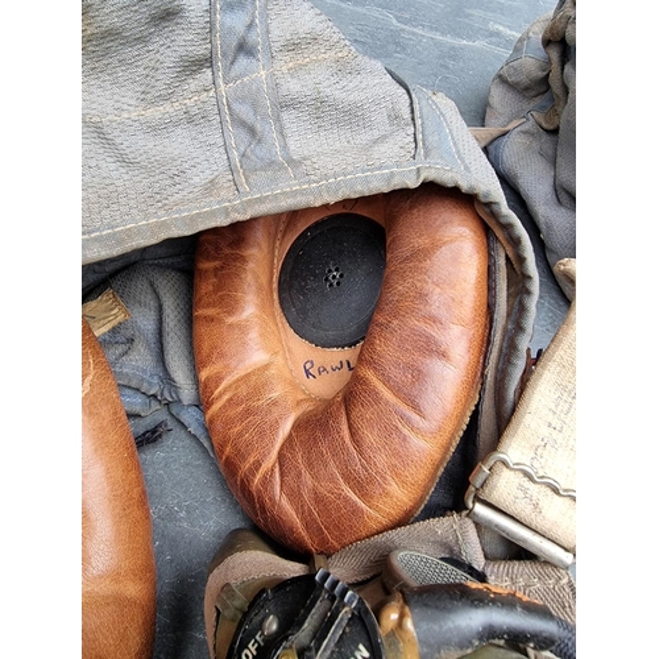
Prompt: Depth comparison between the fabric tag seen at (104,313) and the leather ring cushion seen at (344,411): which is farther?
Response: the fabric tag

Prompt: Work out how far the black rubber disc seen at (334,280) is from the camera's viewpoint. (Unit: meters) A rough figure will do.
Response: 0.36m

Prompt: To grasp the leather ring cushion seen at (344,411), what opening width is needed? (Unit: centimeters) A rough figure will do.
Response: 9cm

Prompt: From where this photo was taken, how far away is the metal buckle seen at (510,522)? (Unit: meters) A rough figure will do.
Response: 0.31m

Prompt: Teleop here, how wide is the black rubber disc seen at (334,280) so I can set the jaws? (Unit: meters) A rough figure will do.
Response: 0.05m

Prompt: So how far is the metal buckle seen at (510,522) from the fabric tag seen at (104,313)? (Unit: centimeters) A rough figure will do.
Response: 16cm

